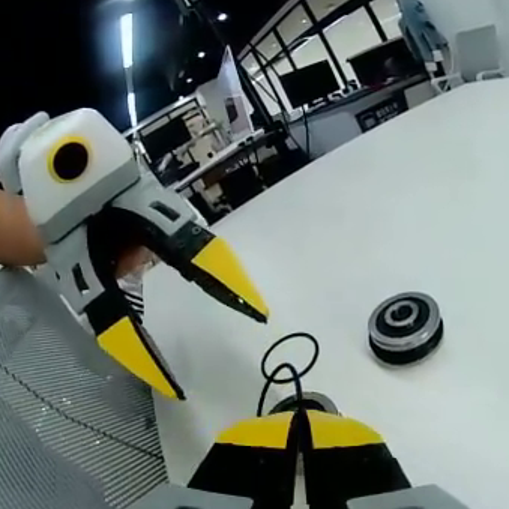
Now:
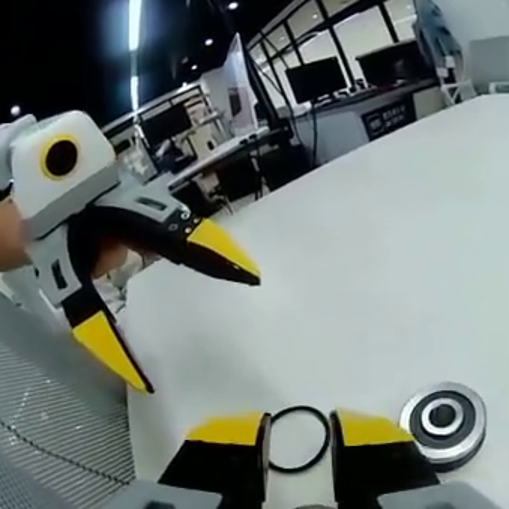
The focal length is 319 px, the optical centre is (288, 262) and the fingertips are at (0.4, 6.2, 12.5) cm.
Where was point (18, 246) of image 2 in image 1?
[38, 246]
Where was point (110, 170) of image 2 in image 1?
[125, 169]
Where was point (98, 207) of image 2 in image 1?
[115, 208]
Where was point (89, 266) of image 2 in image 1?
[111, 266]
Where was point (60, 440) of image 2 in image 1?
[89, 412]
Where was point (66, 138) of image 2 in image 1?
[75, 140]
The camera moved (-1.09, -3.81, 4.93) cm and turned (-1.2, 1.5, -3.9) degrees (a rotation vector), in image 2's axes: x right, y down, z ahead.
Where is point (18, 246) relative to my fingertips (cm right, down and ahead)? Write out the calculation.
Same point in image 1: (38, 246)
Lens distortion: too large to triangulate
Estimated depth ≈ 18.4 cm
Right of the camera ≈ -21.2 cm
Down from the camera ≈ -1.2 cm
Offset = (right, down, depth) - fingertips = (-21.2, -1.2, 18.4) - (0.4, 6.2, 12.5) = (-21.6, -7.4, 5.9) cm
Between the fingers? no
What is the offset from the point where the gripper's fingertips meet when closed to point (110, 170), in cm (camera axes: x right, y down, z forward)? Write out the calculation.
Same point in image 1: (125, 169)
Lens distortion: too large to triangulate
Estimated depth ≈ 18.7 cm
Right of the camera ≈ -12.1 cm
Down from the camera ≈ -6.3 cm
Offset = (right, down, depth) - fingertips = (-12.1, -6.3, 18.7) - (0.4, 6.2, 12.5) = (-12.5, -12.5, 6.2) cm
Between the fingers? no
